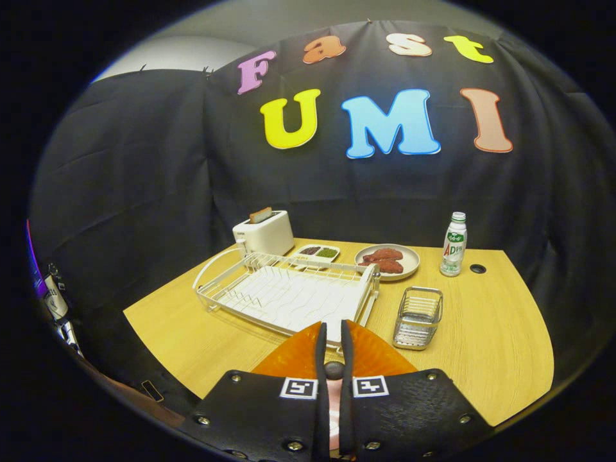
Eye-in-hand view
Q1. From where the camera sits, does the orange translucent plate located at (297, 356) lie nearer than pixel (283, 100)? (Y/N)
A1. Y.

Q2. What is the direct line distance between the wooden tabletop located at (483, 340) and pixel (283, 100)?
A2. 113.9 cm or so.

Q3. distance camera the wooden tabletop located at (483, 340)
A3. Roughly 23.0 cm.

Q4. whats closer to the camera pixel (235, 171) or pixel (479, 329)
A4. Pixel (479, 329) is closest.

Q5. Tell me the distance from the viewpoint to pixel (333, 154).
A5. Approximately 75.6 cm.

